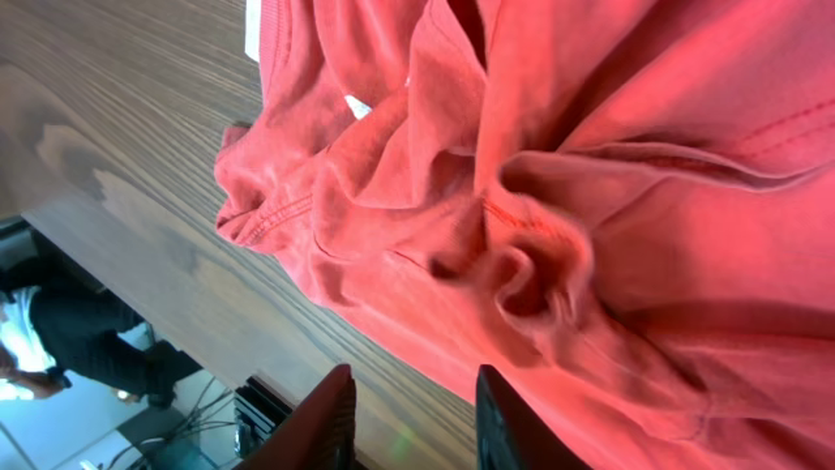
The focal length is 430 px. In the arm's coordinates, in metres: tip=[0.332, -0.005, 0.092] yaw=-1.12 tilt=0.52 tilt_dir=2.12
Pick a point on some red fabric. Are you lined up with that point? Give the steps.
Red fabric: at (557, 223)
Going straight down, the gripper lands at: (523, 238)
Error right in the picture ≈ 0.011 m
Error up in the picture ≈ 0.009 m
Picture right, in the arm's axes = (cos(yaw), sin(yaw)) = (cos(-1.12), sin(-1.12)) = (0.436, -0.900)
Picture up, in the arm's axes = (-sin(yaw), cos(yaw)) = (0.900, 0.436)
Move = error right · picture right + error up · picture up = 0.011 · (0.436, -0.900) + 0.009 · (0.900, 0.436) = (0.013, -0.006) m
Target = tip + move = (0.332, -0.005) + (0.013, -0.006) = (0.345, -0.011) m
Distance to move = √(0.013² + (-0.006)²) = 0.014 m
Lined up (within 0.02 m)? 0.014 < 0.02, so yes
